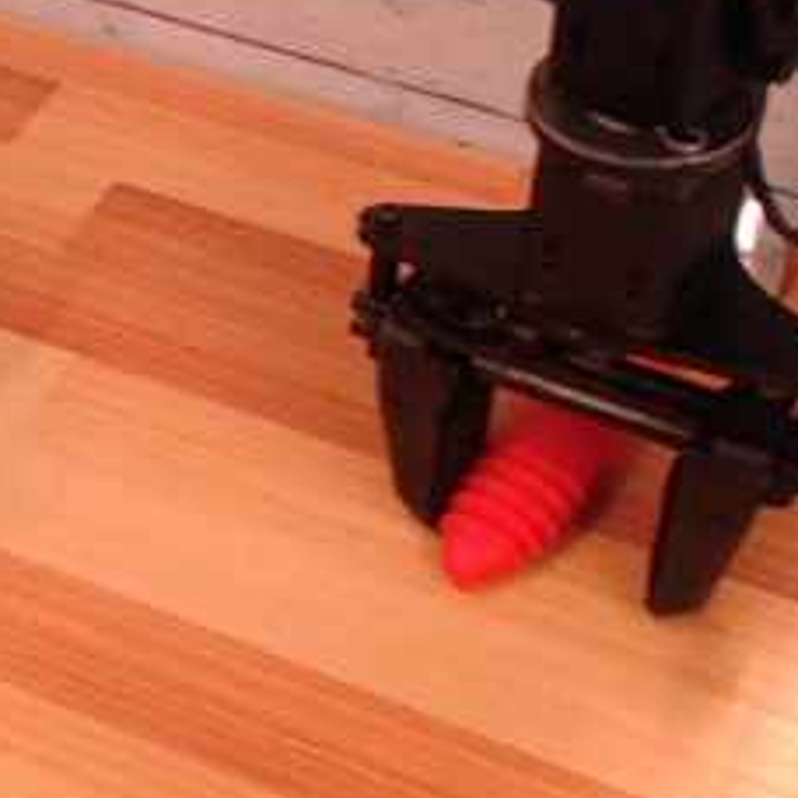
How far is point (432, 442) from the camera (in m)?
0.440
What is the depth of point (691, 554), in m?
0.419
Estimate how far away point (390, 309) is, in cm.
43.7
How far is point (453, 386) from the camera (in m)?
0.433
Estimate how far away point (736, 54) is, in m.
0.364
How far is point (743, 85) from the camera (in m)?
0.378
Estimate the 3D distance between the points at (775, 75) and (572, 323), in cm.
6.3
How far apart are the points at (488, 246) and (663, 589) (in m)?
0.078
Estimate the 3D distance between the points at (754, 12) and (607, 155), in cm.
3.4
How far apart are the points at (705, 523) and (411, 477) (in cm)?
6.5
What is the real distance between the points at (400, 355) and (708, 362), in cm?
6.3
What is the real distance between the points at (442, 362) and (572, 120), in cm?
6.6
